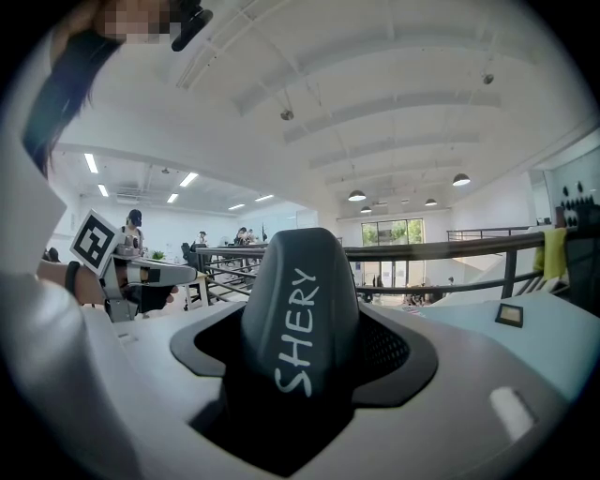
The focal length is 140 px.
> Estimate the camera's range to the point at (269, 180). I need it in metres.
~3.081 metres.
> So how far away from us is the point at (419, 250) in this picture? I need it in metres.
~0.540 metres.
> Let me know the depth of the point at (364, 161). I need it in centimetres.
~399.9 centimetres.
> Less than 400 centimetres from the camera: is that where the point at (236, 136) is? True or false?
True.
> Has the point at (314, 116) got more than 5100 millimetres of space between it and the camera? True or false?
False.
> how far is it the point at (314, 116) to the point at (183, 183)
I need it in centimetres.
~387.8 centimetres.
